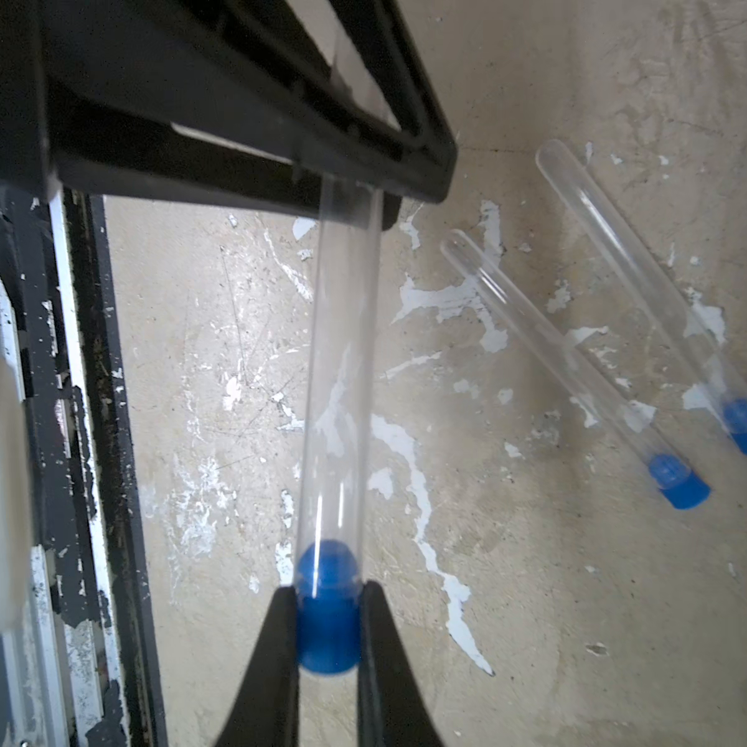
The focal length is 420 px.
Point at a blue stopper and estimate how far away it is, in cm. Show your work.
Location: (330, 624)
Opposite edges: (298, 607), (358, 607)
Span in pixels = 358 − 298 = 60 px
Actual span ≈ 1.2 cm
Depth = focal length × actual span ÷ span in pixels = 420 × 1.2 ÷ 60 = 8.4 cm
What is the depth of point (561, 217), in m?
0.206
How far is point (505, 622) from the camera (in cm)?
21.8
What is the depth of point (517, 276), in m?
0.212
